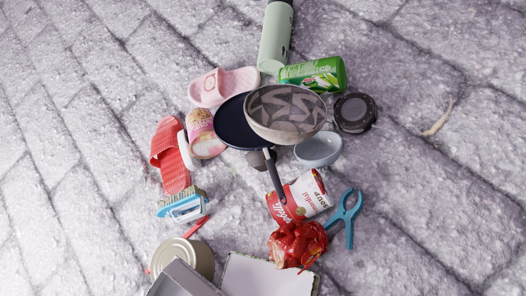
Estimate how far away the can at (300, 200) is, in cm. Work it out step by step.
Endpoints: (271, 216), (325, 186)
Real size ≈ 12.7 cm
Size in the image = sqrt((325 - 271)^2 + (216 - 186)^2) = 62 px
Focal length ≈ 380 px
Depth = focal length * real size / size in the image = 380 * 12.7 / 62 = 77.8 cm
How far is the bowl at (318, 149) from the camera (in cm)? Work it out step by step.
Endpoints: (293, 149), (342, 149)
Real size ≈ 10.6 cm
Size in the image = 342 - 293 = 49 px
Depth = focal length * real size / size in the image = 380 * 10.6 / 49 = 82.2 cm
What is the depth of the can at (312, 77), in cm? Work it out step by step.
Endpoints: (278, 82), (345, 71)
Real size ≈ 16.0 cm
Size in the image = sqrt((345 - 278)^2 + (82 - 71)^2) = 68 px
Depth = focal length * real size / size in the image = 380 * 16.0 / 68 = 89.4 cm
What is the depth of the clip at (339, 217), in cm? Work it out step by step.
Endpoints: (360, 190), (346, 248)
Real size ≈ 12.1 cm
Size in the image = sqrt((360 - 346)^2 + (248 - 190)^2) = 60 px
Depth = focal length * real size / size in the image = 380 * 12.1 / 60 = 76.6 cm
